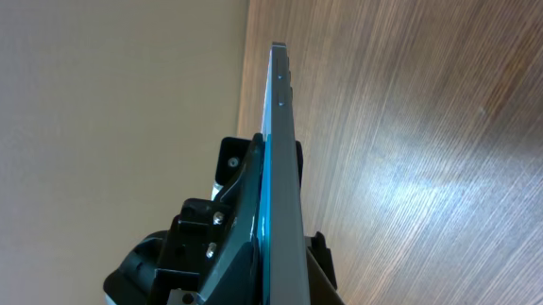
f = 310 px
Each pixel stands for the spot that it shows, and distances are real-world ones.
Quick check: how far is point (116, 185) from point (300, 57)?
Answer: 0.37 m
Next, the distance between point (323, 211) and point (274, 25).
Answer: 0.31 m
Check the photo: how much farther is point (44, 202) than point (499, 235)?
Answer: 0.14 m
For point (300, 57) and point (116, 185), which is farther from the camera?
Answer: point (116, 185)
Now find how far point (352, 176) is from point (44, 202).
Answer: 0.45 m
